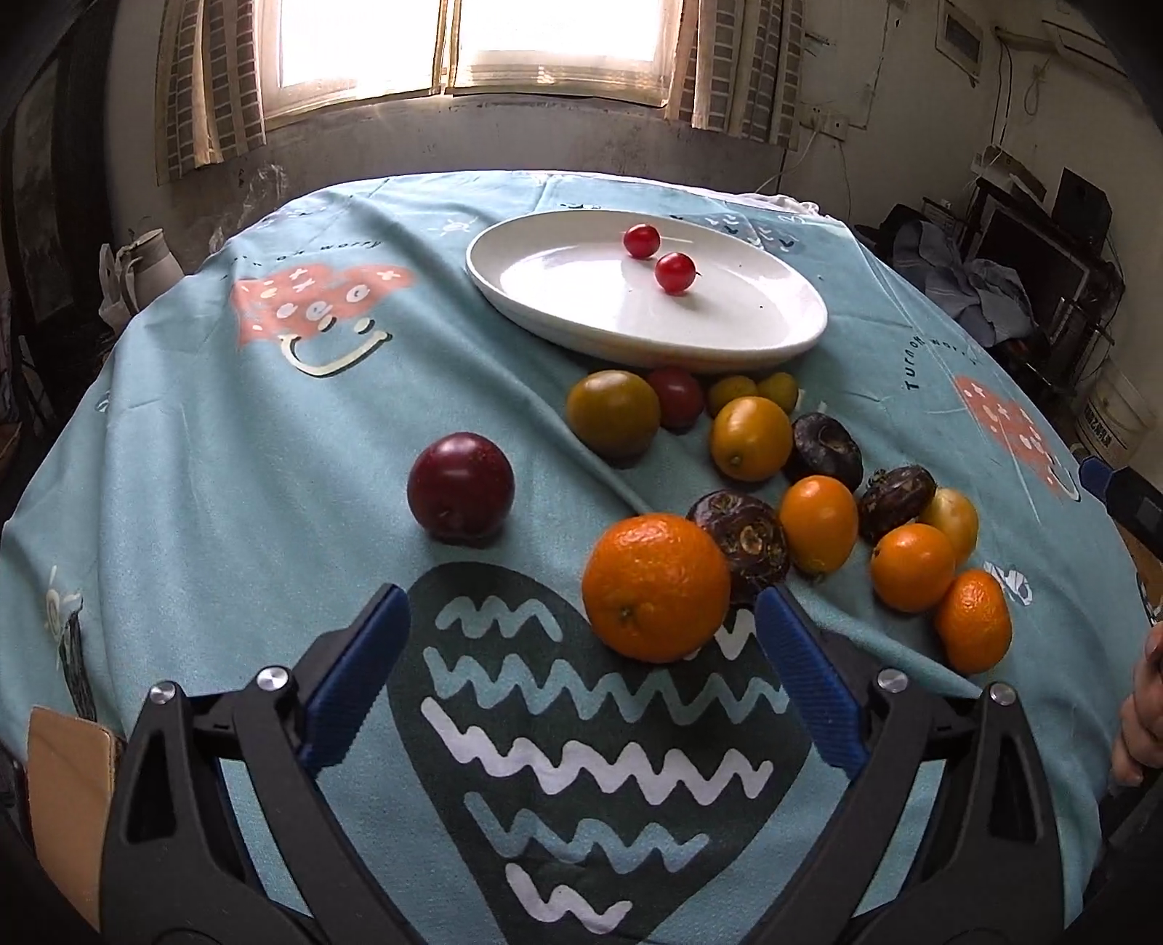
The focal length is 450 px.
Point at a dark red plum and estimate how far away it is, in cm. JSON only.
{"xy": [460, 486], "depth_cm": 14.7}
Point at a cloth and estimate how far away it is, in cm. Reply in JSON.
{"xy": [219, 451], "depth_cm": 16.7}
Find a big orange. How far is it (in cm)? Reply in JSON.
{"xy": [656, 587], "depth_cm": 11.8}
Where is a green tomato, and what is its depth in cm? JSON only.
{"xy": [613, 411], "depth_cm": 18.2}
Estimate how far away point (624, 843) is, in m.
0.09
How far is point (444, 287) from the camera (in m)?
0.28
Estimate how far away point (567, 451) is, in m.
0.19
